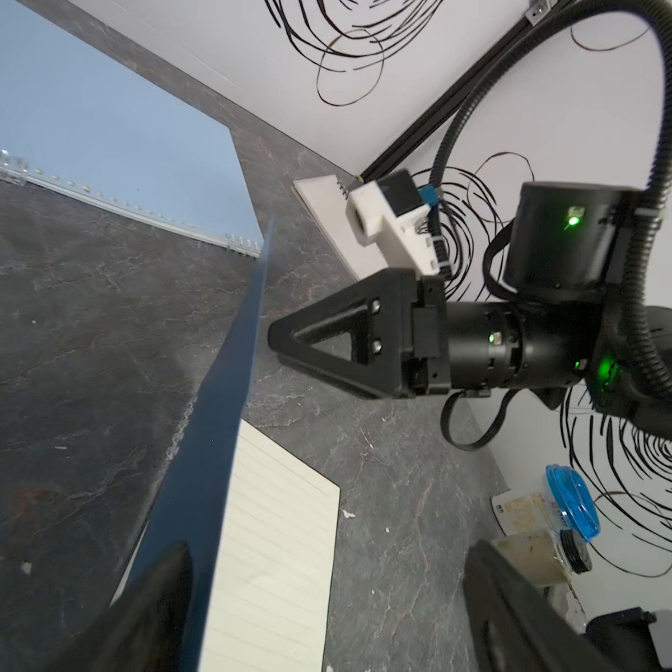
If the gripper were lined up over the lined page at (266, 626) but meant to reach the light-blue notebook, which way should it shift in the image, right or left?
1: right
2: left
2: left
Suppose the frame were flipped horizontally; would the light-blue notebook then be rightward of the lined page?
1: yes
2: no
1: yes
